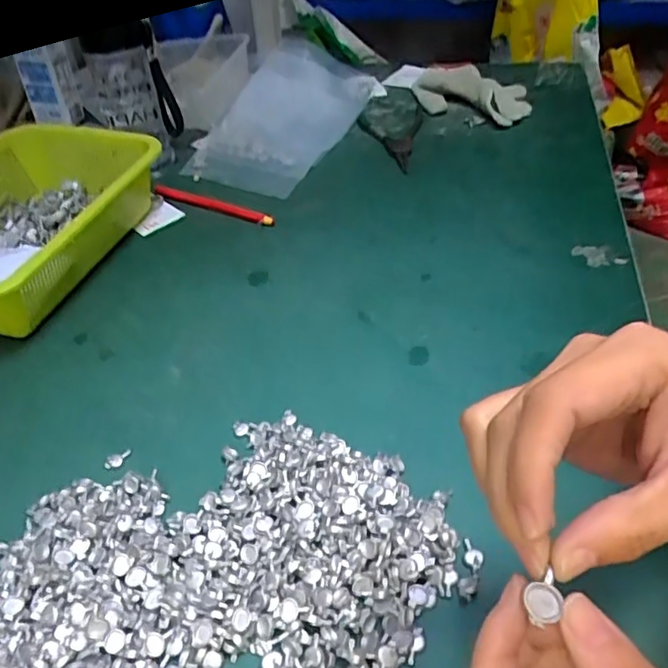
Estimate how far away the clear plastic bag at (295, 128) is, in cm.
76.8
